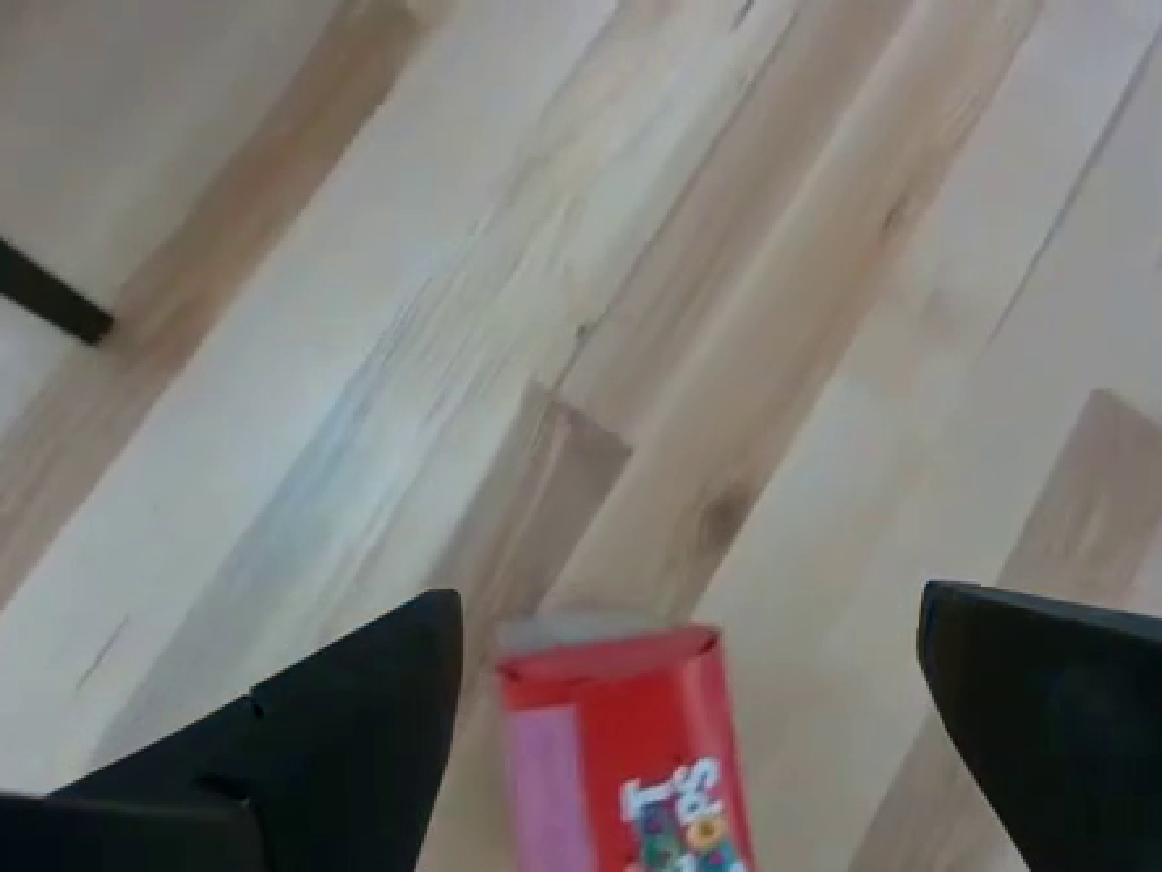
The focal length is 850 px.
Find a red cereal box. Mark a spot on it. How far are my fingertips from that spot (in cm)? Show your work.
Where the fingertips would meet: at (691, 628), depth ≈ 11.0 cm
Red cereal box: at (637, 865), depth ≈ 14.3 cm
Ahead = object depth - fingertip depth = 14.3 - 11.0 = 3.3 cm
Right of the fingertips ≈ -0.6 cm
Down from the fingertips ≈ 4.6 cm
Distance = √(ahead² + right² + down²) = √(3.3² + (-0.6)² + 4.6²) = 5.7 cm
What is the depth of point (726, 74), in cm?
29.8
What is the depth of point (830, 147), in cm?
30.3
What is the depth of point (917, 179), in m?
0.308
